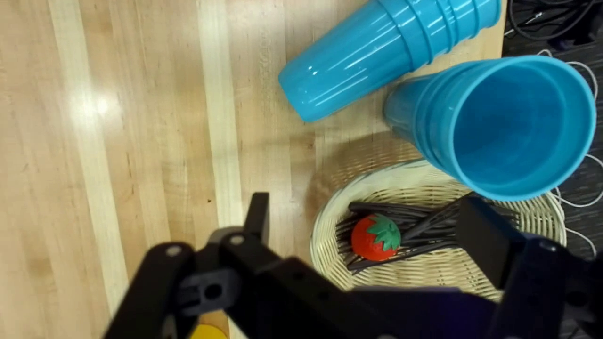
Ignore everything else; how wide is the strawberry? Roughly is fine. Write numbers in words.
forty-five millimetres
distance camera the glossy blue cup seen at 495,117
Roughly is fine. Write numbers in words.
two hundred fifty-seven millimetres
